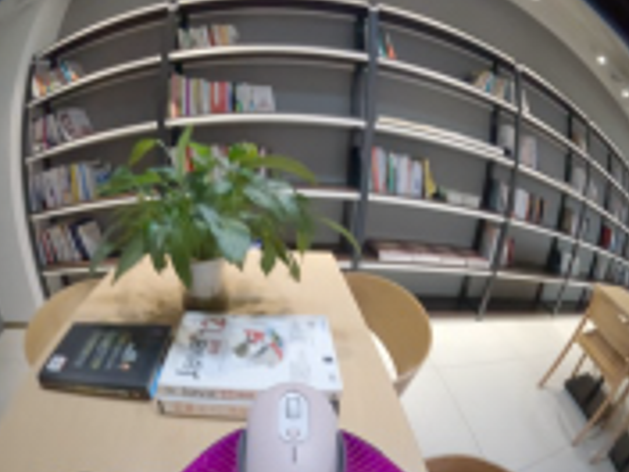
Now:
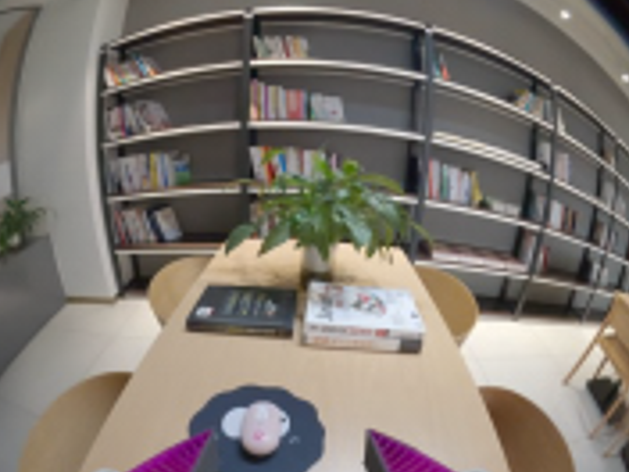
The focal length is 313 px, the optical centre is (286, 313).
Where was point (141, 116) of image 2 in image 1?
[62, 124]
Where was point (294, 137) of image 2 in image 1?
[218, 133]
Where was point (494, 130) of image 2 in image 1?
[449, 114]
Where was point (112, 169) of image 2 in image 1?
[37, 185]
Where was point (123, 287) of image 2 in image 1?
hidden
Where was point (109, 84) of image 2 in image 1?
[34, 94]
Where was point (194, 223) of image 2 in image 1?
[120, 236]
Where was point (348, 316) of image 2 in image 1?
[224, 368]
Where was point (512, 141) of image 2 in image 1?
[471, 125]
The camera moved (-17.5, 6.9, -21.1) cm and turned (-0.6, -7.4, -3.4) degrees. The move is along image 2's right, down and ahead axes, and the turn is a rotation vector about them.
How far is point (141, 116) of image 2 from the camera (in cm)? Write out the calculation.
In image 1: (62, 124)
Lens distortion: too large to triangulate
Estimated depth ≈ 167.1 cm
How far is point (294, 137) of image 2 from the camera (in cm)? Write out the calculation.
In image 1: (218, 133)
Lens distortion: too large to triangulate
Estimated depth ≈ 190.8 cm
